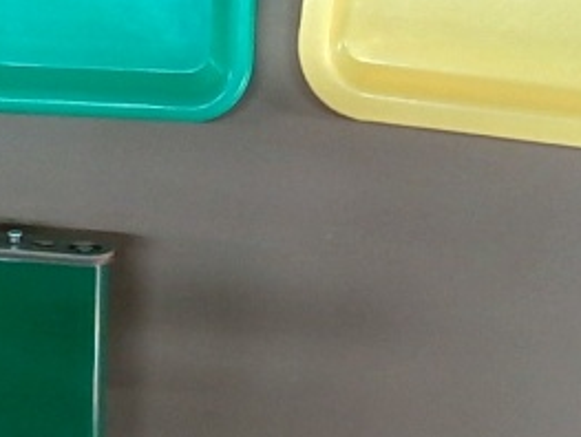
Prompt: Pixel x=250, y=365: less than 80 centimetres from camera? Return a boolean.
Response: True

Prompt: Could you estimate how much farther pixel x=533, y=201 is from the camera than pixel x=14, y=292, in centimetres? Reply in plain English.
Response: 6.5 centimetres farther.

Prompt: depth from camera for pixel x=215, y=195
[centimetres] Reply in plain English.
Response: 46.0 centimetres from the camera.

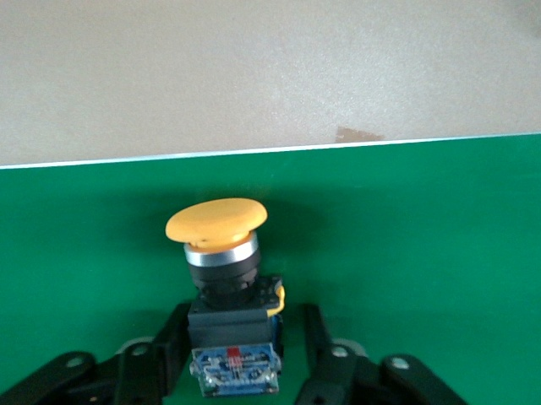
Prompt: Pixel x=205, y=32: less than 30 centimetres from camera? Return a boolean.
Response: True

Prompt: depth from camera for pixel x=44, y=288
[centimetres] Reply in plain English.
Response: 16.0 centimetres from the camera.

